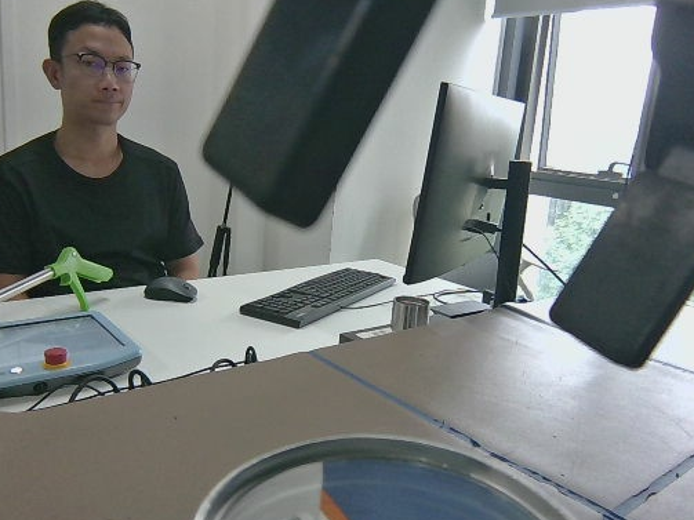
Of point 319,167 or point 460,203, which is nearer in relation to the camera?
point 319,167

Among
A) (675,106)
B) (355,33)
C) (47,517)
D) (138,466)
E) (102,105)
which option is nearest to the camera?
(355,33)

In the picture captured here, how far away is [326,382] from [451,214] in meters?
0.47

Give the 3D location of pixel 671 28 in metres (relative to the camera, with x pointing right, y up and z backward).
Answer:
(0.076, 0.054, -0.153)

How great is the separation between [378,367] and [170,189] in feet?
2.78

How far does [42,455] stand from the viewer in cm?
51.5

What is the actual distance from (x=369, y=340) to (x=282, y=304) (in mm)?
416

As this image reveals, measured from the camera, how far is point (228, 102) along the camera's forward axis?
133 millimetres

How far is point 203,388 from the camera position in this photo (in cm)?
67.0

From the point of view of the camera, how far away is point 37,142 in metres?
1.30

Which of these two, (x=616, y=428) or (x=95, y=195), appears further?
(x=95, y=195)

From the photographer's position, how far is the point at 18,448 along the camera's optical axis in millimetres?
521

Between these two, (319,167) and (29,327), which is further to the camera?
(29,327)

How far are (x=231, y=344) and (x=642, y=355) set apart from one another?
0.94 meters

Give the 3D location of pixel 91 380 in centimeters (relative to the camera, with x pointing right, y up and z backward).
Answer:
(-34.6, -16.3, -85.9)

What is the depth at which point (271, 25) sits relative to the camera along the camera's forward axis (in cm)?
12.6

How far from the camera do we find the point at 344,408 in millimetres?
651

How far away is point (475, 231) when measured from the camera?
3.969ft

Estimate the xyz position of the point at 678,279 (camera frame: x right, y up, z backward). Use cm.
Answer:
(8.0, -0.5, -15.6)

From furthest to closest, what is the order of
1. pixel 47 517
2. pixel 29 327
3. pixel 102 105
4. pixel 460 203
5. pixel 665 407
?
1. pixel 102 105
2. pixel 460 203
3. pixel 29 327
4. pixel 665 407
5. pixel 47 517

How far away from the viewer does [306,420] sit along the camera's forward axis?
24.42 inches

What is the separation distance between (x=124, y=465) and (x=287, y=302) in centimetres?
75.0
